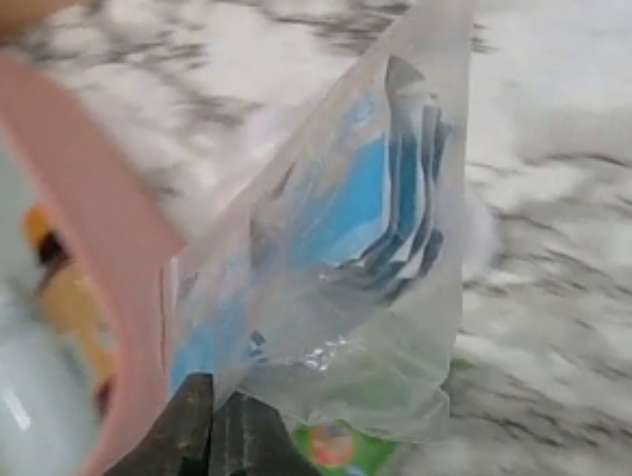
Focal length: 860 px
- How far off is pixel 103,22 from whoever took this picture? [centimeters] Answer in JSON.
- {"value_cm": 39.8}
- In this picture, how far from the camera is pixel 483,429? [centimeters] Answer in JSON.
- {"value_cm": 28.8}
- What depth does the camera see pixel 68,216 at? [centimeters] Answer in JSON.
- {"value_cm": 27.6}
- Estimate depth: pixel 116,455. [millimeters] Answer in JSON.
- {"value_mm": 251}
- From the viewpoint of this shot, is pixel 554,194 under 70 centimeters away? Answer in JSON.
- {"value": true}
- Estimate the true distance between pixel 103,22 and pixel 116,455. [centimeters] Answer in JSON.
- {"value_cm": 22.5}
